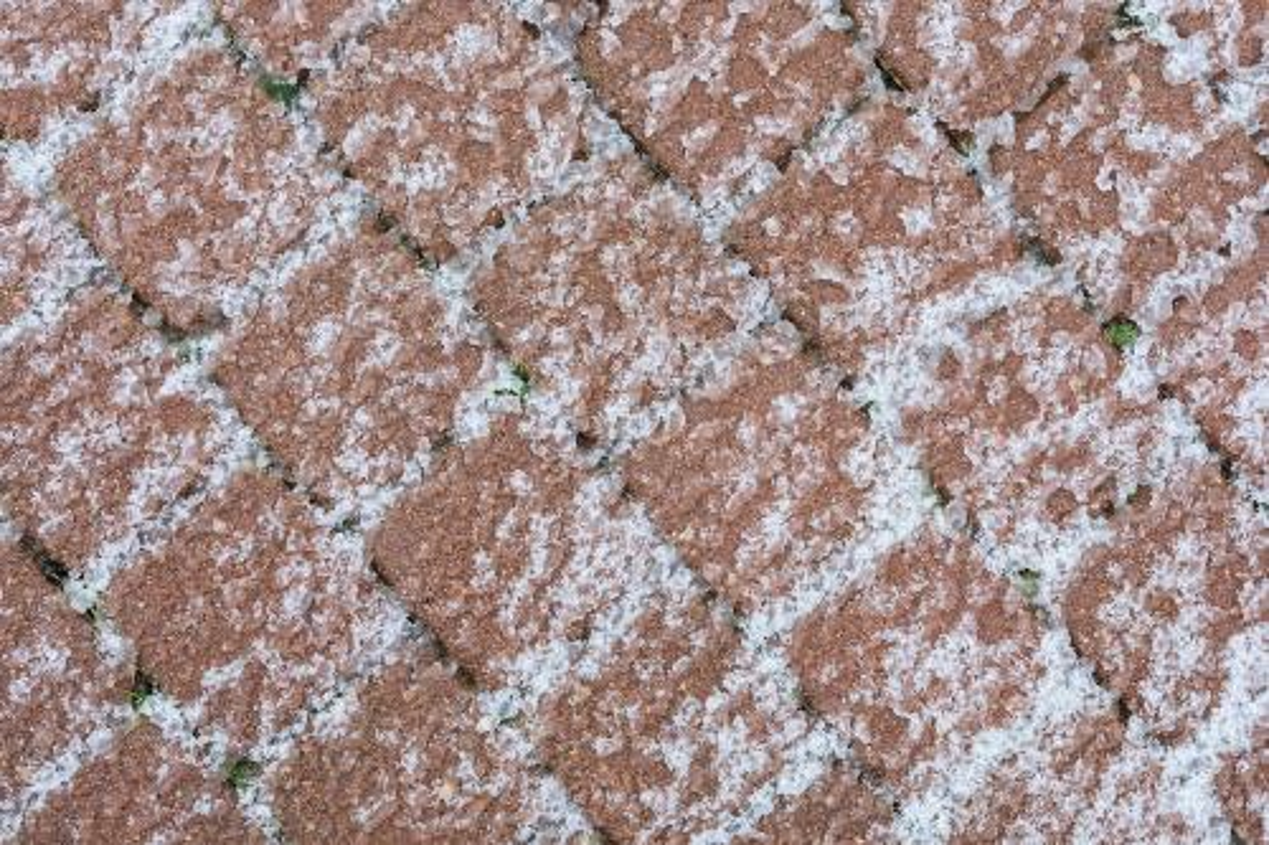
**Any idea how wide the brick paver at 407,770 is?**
About 110 mm

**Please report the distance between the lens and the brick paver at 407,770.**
About 920 mm

